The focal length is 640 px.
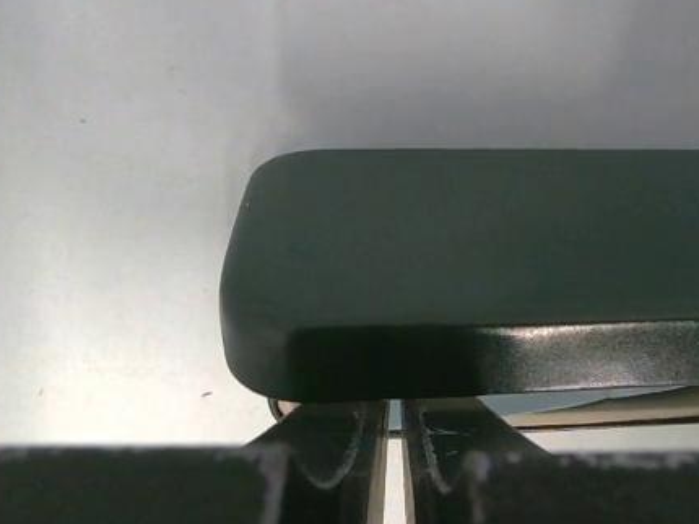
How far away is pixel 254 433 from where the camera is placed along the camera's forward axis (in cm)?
19.6

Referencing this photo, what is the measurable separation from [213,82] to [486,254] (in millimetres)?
86

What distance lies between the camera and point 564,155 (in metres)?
0.155

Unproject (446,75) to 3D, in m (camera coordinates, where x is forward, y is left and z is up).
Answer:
(0.157, -0.024, 0.047)

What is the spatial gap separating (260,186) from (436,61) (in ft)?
0.186

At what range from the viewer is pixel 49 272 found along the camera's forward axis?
17.4 cm

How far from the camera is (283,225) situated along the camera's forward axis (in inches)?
4.62

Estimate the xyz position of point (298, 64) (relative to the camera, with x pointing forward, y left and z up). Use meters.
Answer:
(0.155, 0.012, 0.048)

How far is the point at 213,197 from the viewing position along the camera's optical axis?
167 mm

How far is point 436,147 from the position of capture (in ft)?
0.536

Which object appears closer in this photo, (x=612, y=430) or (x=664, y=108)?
(x=664, y=108)

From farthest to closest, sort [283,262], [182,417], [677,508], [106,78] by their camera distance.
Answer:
[182,417]
[106,78]
[283,262]
[677,508]

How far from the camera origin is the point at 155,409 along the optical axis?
0.191m

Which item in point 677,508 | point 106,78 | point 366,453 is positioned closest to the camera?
point 677,508

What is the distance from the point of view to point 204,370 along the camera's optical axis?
0.613ft

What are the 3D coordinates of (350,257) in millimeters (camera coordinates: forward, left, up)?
(106, 0, 1)

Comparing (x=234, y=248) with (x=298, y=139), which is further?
(x=298, y=139)

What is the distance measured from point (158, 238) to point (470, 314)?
0.350ft

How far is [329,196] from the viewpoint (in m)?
0.131

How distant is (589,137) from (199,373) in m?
0.127

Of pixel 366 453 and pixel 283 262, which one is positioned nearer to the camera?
pixel 366 453

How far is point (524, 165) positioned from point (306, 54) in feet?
0.195

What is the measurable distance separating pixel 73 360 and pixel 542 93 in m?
0.147
